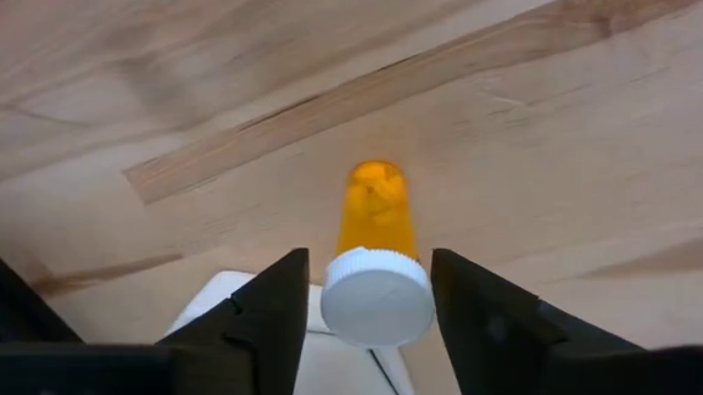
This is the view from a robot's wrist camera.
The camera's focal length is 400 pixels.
Query: Please report the distance between the lens and the surface at (698,231). In mm, please.
Result: 160mm.
Query: Which is nearer to the camera, would you say: the surface at (699,250) or the surface at (14,77)?
Result: The surface at (14,77).
Query: How far is the surface at (236,270) from me, looking through this camera, in mm?
Result: 179mm.
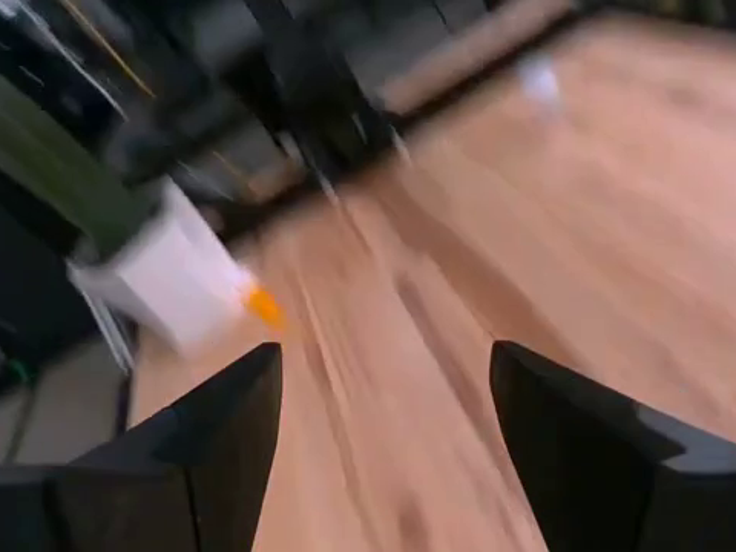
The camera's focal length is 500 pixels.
Query: Please report the distance between the lens and the surface at (230,120). In mm, please.
Result: 945mm.
Query: Which is nearer to the camera, would you say: the surface at (121,318) or the surface at (129,201)?
Result: The surface at (129,201).
Query: How far is the surface at (505,423) from me, looking through this camera, in mm?
Result: 97mm.
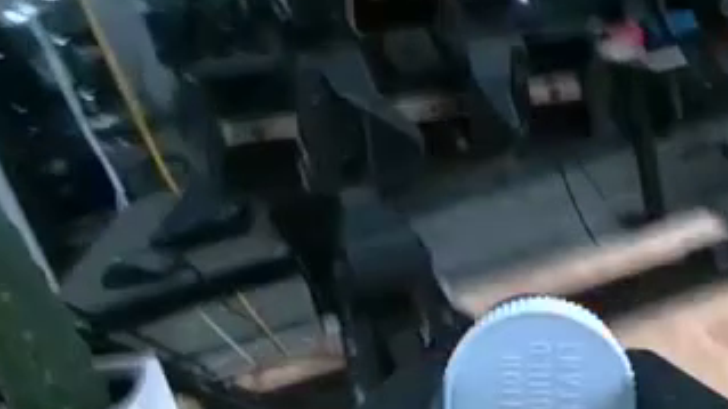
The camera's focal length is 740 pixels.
Query: Please report the distance between the lens and the surface at (681,263). In mm, please.
Result: 745mm.
Query: Which is nearer to the camera, would you say: the surface at (67,110) or the surface at (375,154)?
Result: The surface at (375,154).
Query: How far is the surface at (507,213) from me, looking through this camera, in mm?
Result: 3478mm.
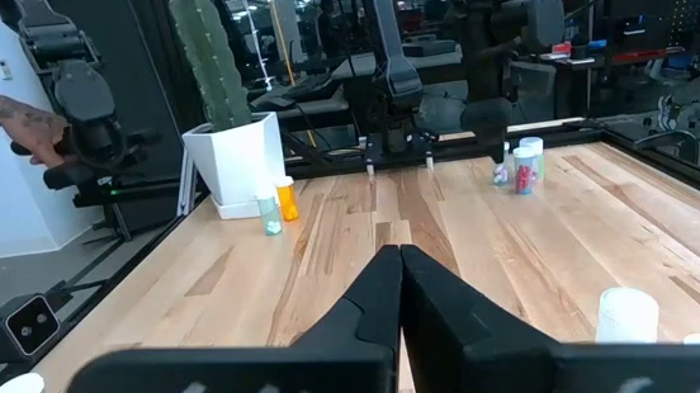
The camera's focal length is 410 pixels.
Query: Please report the distance between the lens and the surface at (455,67). In mm, please.
Result: 1053mm.
Query: Which is nearer to the camera, would you say: the surface at (408,50) or the surface at (511,218)?
Result: The surface at (511,218).
Query: How far is the surface at (140,79) from me, looking through this camera, in mm?
Result: 2907mm.
